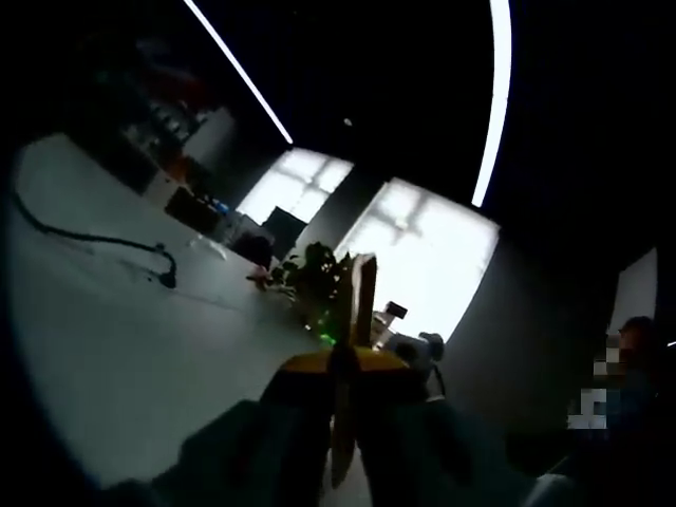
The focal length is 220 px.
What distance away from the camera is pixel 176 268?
0.433 metres

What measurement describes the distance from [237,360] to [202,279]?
0.985ft

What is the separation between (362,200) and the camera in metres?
2.960

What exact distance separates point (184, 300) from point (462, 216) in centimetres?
279.6

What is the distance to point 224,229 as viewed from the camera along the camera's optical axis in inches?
110.75

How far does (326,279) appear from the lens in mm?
971

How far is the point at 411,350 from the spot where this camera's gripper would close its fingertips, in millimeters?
171

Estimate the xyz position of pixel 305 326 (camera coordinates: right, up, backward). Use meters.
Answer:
(-0.157, -0.313, -0.849)

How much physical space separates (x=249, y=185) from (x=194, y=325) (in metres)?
4.415

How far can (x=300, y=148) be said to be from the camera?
12.800 feet

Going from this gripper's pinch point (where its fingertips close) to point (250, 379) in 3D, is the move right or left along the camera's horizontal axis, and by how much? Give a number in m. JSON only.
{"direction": "left", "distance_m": 0.152}

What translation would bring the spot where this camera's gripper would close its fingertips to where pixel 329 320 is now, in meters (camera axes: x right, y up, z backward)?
(-0.061, -0.240, -0.749)

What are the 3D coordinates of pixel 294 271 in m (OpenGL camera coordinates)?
(-0.227, -0.101, -0.976)

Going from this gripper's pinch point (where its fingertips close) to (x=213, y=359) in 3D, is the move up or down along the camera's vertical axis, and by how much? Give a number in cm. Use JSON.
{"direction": "down", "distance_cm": 12.4}

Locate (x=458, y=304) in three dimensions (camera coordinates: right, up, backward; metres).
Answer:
(1.234, -0.595, -2.109)

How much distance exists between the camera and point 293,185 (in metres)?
3.517

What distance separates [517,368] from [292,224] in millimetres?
3267

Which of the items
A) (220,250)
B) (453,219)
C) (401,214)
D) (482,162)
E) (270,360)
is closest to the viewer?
(270,360)

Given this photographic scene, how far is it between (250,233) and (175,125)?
11.547ft

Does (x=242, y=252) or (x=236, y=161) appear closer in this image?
(x=242, y=252)

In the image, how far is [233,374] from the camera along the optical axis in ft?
0.910

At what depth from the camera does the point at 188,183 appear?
2.150 meters

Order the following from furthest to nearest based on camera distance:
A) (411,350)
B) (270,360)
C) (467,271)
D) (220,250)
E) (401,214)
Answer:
1. (401,214)
2. (467,271)
3. (220,250)
4. (270,360)
5. (411,350)

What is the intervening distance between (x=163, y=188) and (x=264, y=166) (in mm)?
2647

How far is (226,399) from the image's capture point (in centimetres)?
21.1

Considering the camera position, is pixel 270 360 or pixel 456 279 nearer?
pixel 270 360

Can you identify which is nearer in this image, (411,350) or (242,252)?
(411,350)
